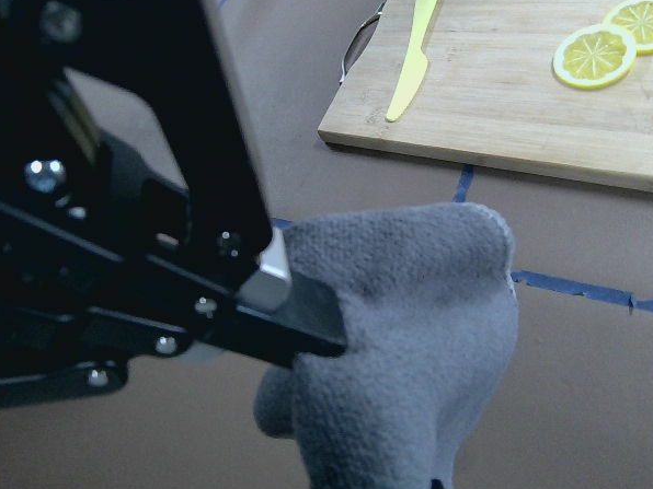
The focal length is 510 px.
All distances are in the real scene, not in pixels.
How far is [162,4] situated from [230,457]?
1.114 feet

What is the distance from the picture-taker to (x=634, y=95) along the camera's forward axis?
363mm

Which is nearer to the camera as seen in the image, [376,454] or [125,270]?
[125,270]

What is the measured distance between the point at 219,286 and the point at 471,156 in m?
0.315

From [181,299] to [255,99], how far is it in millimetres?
461

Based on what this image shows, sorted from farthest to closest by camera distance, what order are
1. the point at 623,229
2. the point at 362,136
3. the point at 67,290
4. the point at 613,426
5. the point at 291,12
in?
the point at 291,12 > the point at 362,136 > the point at 623,229 > the point at 613,426 > the point at 67,290

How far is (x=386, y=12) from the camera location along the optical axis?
51.2 centimetres

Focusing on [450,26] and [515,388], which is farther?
[450,26]

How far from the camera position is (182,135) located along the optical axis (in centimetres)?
10.5

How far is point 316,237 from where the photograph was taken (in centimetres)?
16.5

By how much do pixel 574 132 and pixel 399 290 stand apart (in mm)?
277

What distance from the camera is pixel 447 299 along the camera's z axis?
6.59 inches

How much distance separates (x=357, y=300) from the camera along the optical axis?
159mm

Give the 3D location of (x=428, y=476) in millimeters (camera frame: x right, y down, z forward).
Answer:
(29, 66, 144)

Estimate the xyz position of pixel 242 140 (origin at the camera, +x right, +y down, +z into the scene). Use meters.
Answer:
(-0.018, -0.022, 0.109)

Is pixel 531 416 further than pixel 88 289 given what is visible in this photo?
Yes

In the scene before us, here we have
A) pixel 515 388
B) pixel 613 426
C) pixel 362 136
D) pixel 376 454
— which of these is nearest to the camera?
pixel 376 454

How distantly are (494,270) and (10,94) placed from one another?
14.3cm

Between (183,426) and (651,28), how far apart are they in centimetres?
47.0

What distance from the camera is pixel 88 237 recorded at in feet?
0.357

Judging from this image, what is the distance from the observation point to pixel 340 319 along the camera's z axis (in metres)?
0.153

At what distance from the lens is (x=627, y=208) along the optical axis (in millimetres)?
342

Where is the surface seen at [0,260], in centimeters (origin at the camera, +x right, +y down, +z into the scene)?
(-6.7, 0.3, 10.5)
